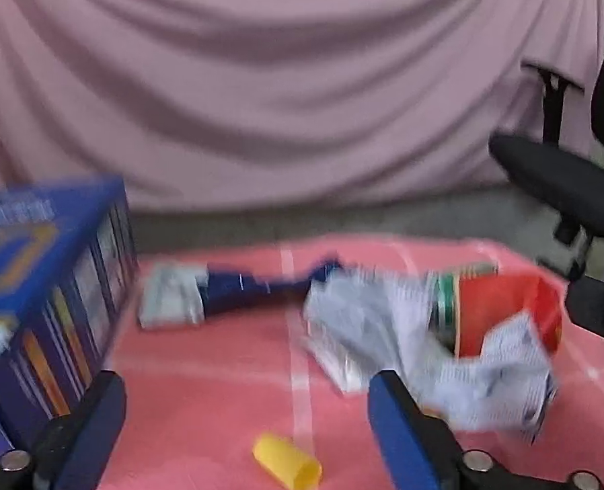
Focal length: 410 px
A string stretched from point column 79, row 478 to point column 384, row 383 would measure 3.0 in.
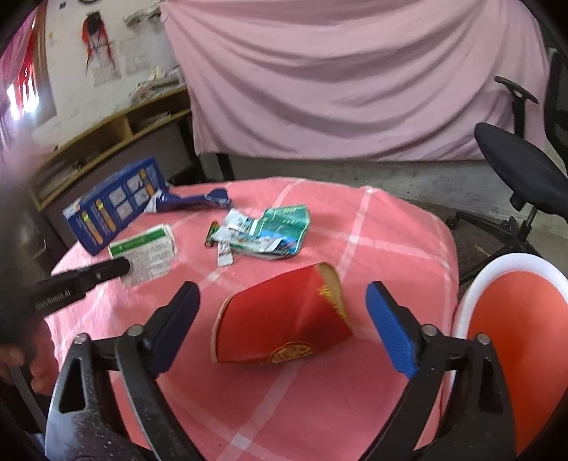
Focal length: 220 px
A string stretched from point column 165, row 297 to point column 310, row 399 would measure 5.8 in.
